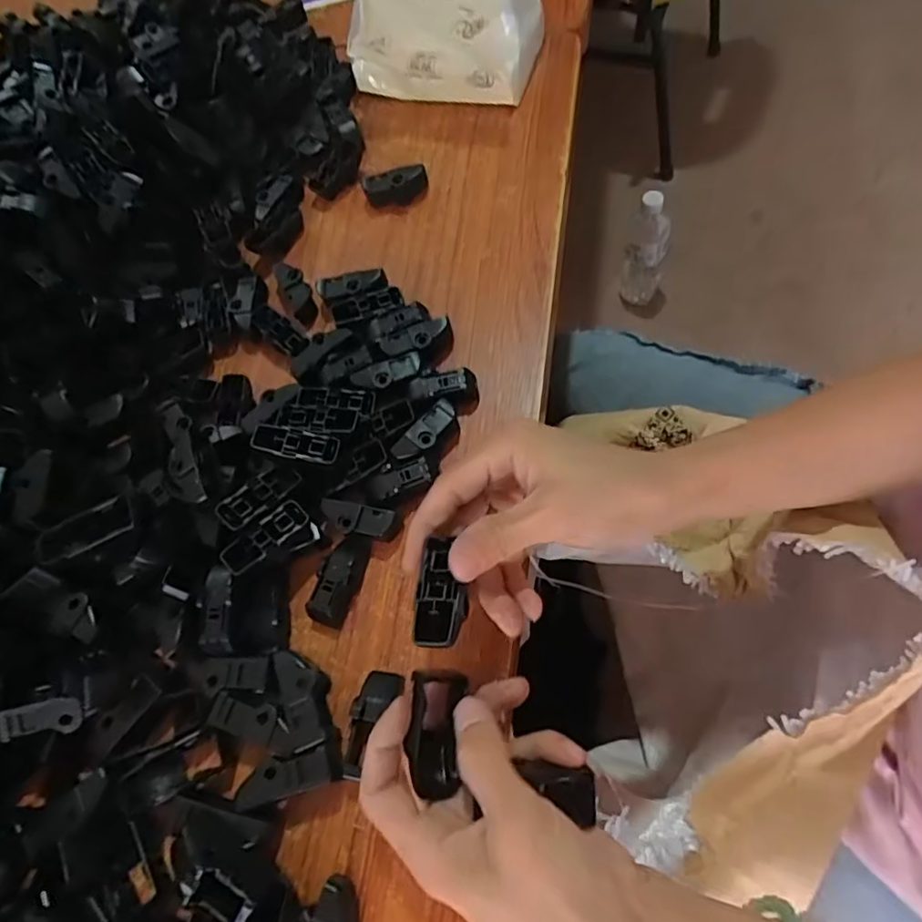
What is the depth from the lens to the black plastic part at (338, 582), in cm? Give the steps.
Opposite edges: (361, 536), (318, 623)
Physical size parallel to the image plane ~ 5.3 cm
Size in the image = sqrt((361 - 318)**2 + (623 - 536)**2) = 97 px
Focal length ~ 600 px
Depth = focal length * physical size / size in the image = 600 * 5.3 / 97 = 32.8 cm
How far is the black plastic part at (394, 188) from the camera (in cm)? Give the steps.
Opposite edges: (365, 196), (428, 180)
Physical size parallel to the image plane ~ 4.7 cm
Size in the image = sqrt((428 - 365)**2 + (196 - 180)**2) = 65 px
Depth = focal length * physical size / size in the image = 600 * 4.7 / 65 = 43.4 cm
